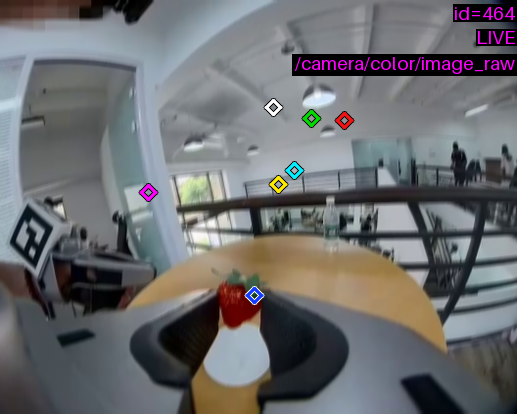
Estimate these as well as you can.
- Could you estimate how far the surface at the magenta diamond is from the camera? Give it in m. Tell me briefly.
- Roughly 1.05 m from the viewpoint.
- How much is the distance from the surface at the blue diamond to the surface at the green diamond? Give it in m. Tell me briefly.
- Around 7.33 m, point to point.
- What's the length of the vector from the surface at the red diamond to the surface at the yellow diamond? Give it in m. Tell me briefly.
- Roughly 4.14 m in a straight line.
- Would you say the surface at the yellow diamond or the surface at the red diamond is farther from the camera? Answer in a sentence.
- That's the surface at the yellow diamond.
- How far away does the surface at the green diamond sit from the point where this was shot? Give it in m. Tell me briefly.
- 5.85 m, roughly.
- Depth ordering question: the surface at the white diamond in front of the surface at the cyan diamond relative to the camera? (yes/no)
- yes
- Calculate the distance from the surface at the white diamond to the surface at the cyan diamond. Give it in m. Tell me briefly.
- Best guess: 3.05 m.
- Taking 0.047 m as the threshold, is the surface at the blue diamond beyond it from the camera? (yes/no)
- yes
